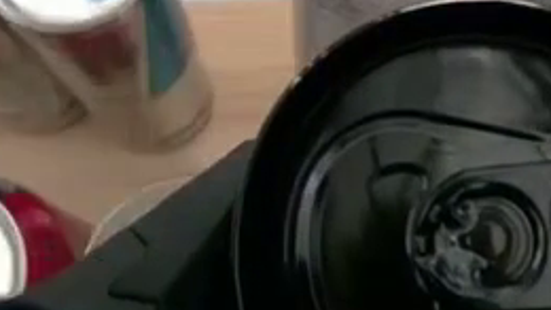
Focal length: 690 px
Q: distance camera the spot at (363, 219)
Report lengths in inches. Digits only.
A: 3.1
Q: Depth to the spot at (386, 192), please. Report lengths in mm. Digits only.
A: 78
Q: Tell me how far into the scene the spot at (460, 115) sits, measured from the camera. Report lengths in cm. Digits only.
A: 7.9
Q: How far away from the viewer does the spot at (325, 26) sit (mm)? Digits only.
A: 232
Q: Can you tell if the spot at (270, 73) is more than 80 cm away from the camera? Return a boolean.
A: false
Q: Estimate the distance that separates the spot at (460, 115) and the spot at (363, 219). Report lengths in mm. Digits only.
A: 17
